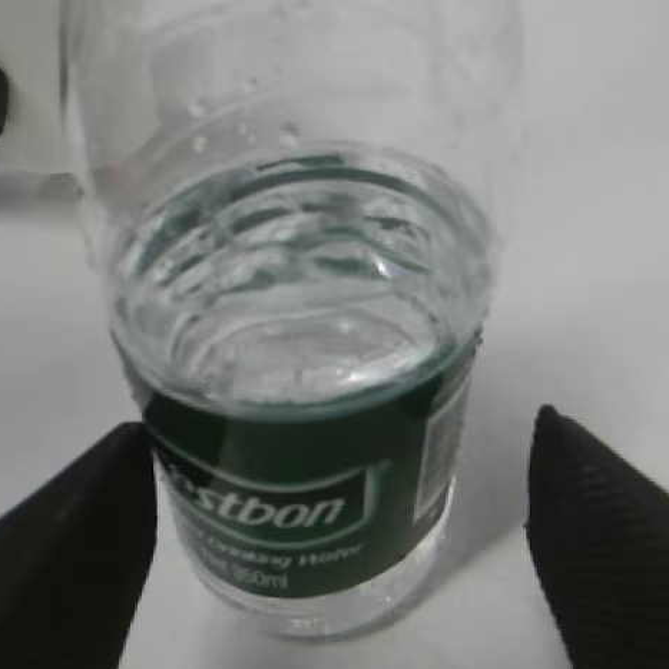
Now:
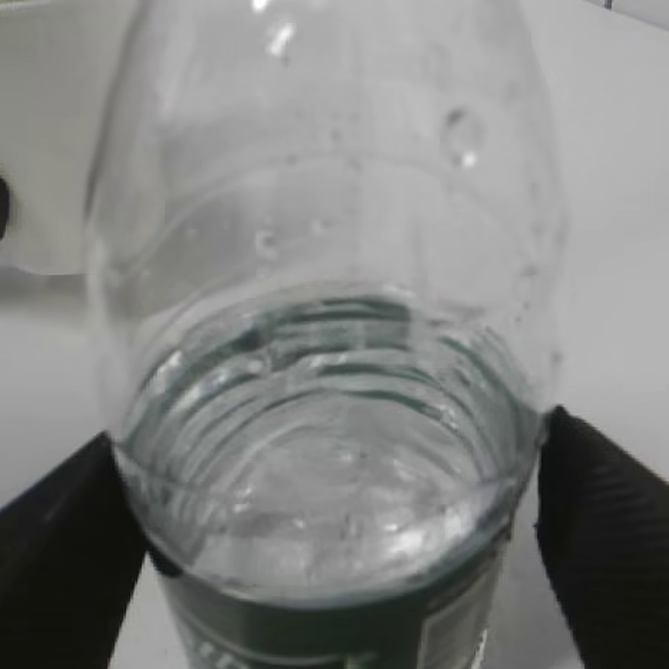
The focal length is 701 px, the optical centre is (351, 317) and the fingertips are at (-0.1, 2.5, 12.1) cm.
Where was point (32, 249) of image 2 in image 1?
[31, 147]
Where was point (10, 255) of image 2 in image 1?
[8, 158]
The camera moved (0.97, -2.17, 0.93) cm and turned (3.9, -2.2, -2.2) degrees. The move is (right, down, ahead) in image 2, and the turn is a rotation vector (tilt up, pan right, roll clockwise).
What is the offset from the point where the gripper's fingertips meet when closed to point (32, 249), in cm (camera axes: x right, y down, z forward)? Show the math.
Match in image 1: (31, 147)
Lens distortion: small
With the camera's turn undone = (31, 147) rotated by (-3.9, 2.2, 2.2) degrees = (73, 188)
Disparity in y = 188 - 249 = -61 px
Pixels from centre = 188 - 317 = -129 px
Depth = (focal length × move down - pixels from centre × move ahead) / disparity = (701 × (-2.17) - (-129) × 0.93) / (-61) = (-1521.17 - (-119.97)) / (-61) = -1401.2 / (-61) = 23.0 cm
Right of the camera = (x - centre x) × depth / focal length = (32 - 351) × 23.0 / 701 = -10.5 cm
Down from the camera = (y - centre y) × depth / focal length = (249 - 317) × 23.0 / 701 = -2.2 cm
Offset = (right, down, depth) - fingertips = (-10.5, -2.2, 23.0) - (-0.1, 2.5, 12.1) = (-10.4, -4.7, 10.9) cm
Between the fingers? no
